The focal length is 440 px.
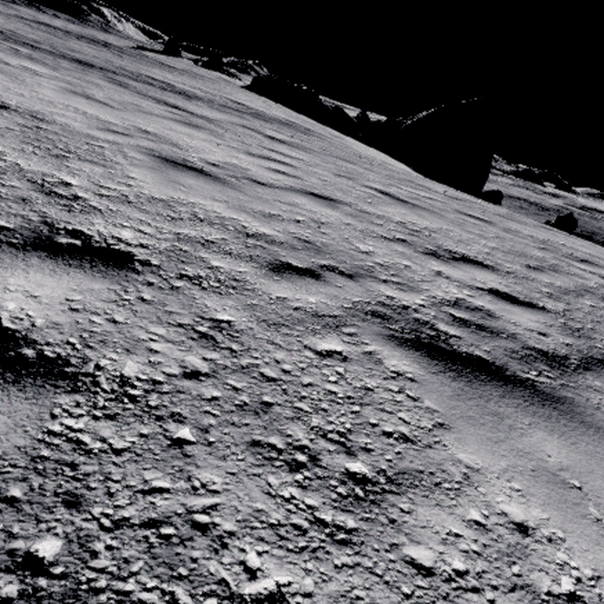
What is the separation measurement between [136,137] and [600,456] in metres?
6.20

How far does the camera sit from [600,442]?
221cm

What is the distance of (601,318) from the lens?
4.49 meters

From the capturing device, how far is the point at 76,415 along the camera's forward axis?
4.85 ft

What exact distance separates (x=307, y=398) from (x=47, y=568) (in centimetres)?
107

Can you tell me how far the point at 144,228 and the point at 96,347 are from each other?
60.4 inches

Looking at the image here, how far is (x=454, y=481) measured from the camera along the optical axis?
5.42 ft

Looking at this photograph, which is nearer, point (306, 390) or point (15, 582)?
point (15, 582)

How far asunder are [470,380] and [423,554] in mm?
1324

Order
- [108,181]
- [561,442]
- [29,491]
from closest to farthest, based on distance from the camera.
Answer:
1. [29,491]
2. [561,442]
3. [108,181]

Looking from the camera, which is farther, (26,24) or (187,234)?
(26,24)

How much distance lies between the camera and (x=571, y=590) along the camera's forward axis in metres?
1.32

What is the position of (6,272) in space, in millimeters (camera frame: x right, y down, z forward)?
(-1358, -128, 2157)

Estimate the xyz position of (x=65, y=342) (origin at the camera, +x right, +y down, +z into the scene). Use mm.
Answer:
(-925, 163, 1809)

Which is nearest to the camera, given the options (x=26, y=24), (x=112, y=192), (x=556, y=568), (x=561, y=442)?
(x=556, y=568)

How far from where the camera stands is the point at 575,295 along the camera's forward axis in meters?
5.13

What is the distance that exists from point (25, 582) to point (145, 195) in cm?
334

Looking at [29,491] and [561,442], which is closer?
[29,491]

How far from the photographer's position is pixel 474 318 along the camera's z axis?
3436mm

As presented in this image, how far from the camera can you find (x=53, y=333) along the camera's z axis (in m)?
1.84

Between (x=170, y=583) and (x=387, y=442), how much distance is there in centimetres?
97

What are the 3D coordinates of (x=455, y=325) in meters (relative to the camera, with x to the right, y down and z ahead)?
(1.14, 0.18, 3.18)

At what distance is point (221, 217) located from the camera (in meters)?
3.95
